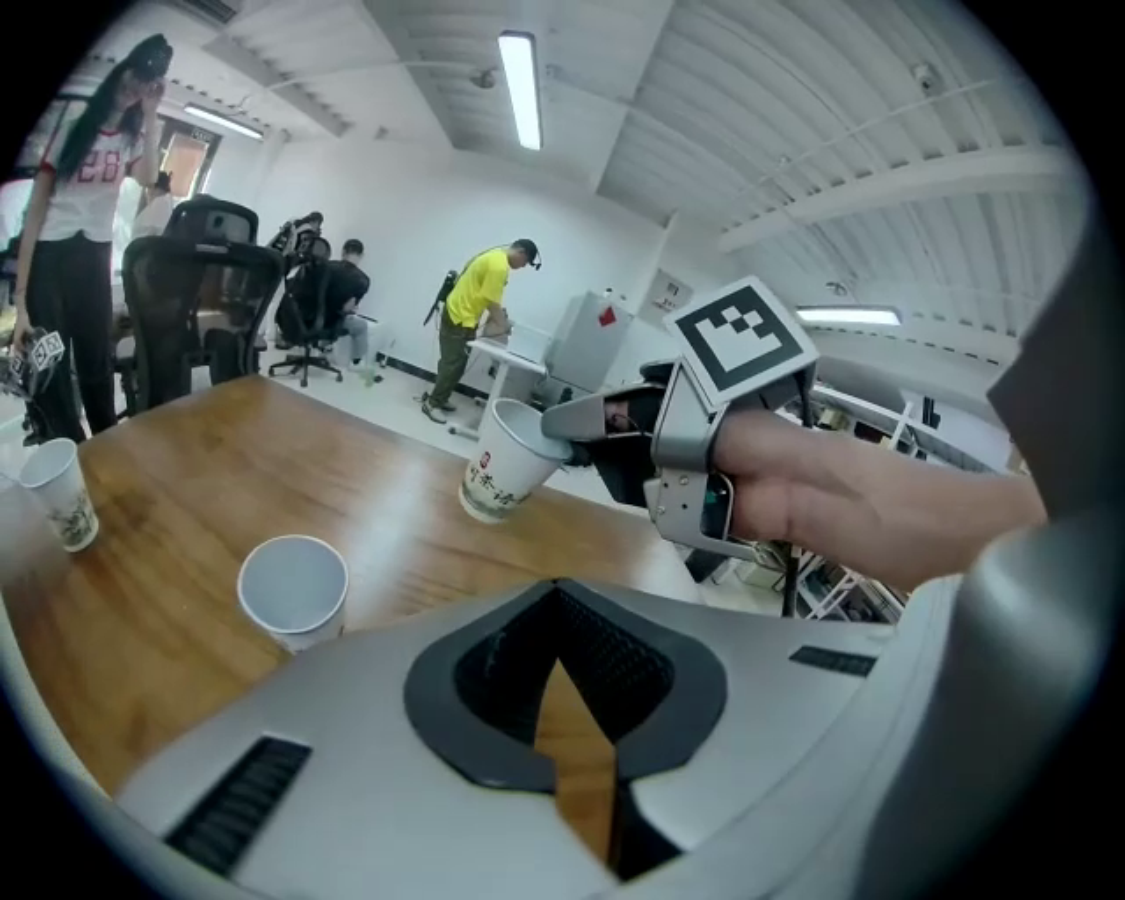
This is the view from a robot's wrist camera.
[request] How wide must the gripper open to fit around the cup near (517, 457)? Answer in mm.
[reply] Around 55 mm
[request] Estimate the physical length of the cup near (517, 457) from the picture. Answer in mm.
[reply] Around 96 mm
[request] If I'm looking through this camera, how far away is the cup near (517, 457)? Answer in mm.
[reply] Around 184 mm
